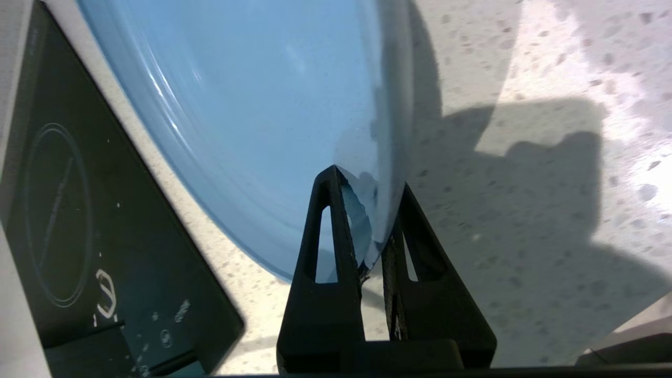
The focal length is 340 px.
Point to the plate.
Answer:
(252, 116)

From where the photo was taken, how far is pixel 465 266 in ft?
0.453

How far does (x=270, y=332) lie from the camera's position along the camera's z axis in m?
0.194
